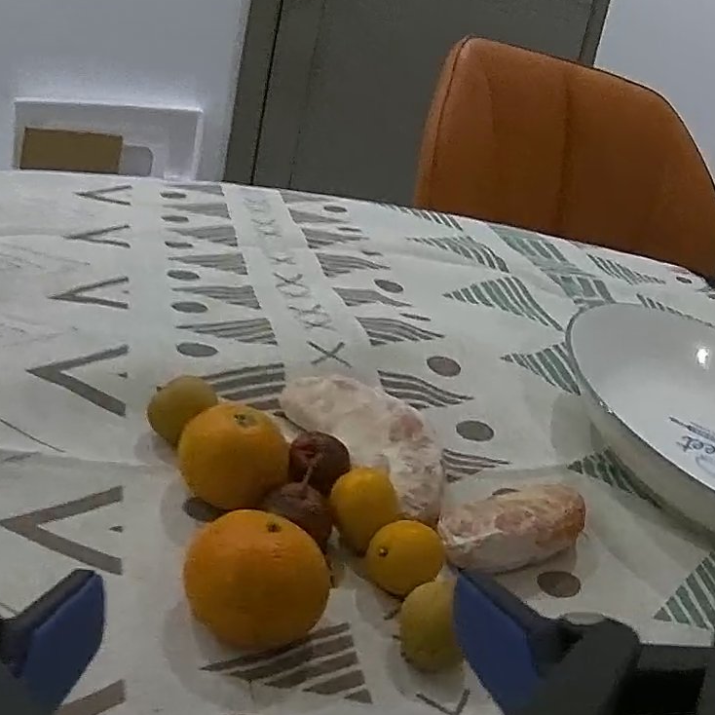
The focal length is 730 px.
Q1. Which object lies further away from the lens, the large orange seen at (253, 575) or the small yellowish round fruit seen at (405, 552)?
A1. The small yellowish round fruit

Q2. the large orange seen at (253, 575) how wide
A2. 4.2 centimetres

Q3. Say the depth of the white plate.
A3. 36.5 centimetres

